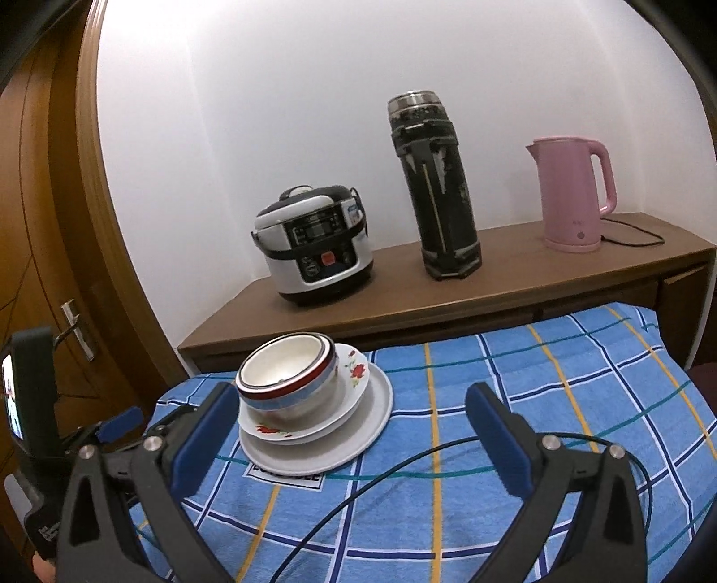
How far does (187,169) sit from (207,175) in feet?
0.297

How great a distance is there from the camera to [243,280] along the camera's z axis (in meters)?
0.826

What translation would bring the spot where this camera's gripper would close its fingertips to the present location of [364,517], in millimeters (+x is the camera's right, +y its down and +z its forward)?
(11, 144, 53)

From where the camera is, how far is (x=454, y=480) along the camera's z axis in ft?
0.629

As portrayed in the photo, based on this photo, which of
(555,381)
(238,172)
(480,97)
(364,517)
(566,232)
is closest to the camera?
(364,517)

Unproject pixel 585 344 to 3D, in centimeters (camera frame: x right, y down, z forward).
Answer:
(30.9, 5.0, 25.9)

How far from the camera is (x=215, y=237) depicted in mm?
717

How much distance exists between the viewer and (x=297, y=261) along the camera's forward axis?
1.531 ft

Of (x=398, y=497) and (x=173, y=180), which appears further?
(x=173, y=180)

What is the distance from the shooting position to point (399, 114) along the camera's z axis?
0.363 m

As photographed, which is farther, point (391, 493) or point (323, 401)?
point (323, 401)

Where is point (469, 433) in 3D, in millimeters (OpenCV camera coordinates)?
(117, 126, 231)

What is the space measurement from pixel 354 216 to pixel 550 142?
0.418m

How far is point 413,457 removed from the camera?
205mm

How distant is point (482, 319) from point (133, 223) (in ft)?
2.301

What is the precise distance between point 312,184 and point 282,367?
22.59 inches

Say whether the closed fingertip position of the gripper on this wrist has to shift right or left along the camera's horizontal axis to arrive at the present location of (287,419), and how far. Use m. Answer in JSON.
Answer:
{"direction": "left", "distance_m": 0.069}

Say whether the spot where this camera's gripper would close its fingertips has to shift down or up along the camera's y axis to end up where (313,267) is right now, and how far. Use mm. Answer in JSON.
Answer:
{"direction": "up", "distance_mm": 102}

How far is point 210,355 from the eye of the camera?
52.3 cm

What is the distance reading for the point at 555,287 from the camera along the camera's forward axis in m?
0.333

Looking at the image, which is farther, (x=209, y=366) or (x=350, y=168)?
(x=350, y=168)

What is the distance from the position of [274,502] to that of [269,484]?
2.5 cm

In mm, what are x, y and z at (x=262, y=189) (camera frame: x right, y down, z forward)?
(-263, -350, 744)

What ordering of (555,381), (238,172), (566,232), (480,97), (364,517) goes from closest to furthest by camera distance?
(364,517), (555,381), (566,232), (480,97), (238,172)

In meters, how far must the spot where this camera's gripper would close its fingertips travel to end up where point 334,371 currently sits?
0.166

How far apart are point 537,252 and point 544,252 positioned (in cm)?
1.5

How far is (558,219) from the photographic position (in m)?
0.404
